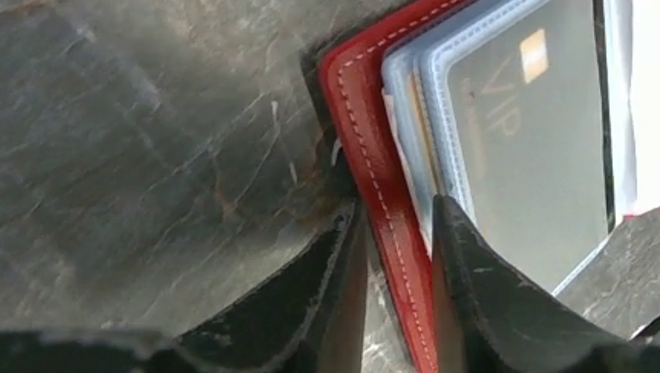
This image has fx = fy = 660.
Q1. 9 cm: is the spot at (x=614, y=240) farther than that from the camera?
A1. Yes

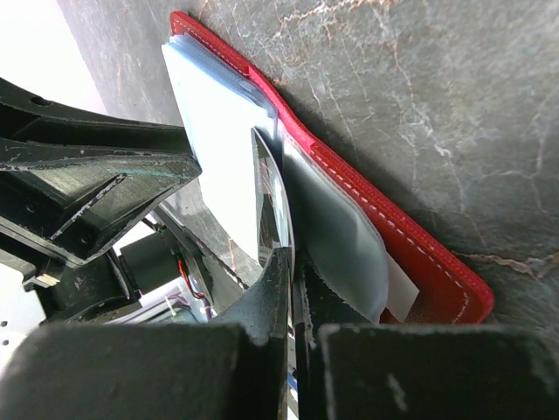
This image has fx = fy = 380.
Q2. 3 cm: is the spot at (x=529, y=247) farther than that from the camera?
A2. Yes

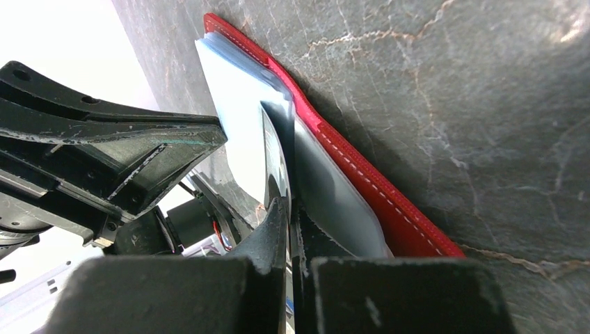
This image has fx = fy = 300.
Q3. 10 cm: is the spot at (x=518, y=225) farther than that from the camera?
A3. No

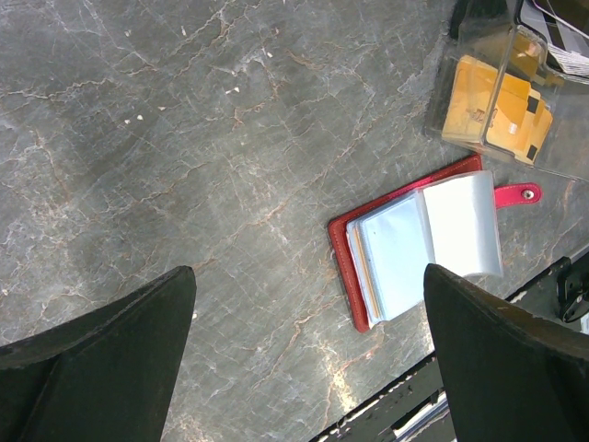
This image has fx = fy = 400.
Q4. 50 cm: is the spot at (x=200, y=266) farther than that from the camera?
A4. No

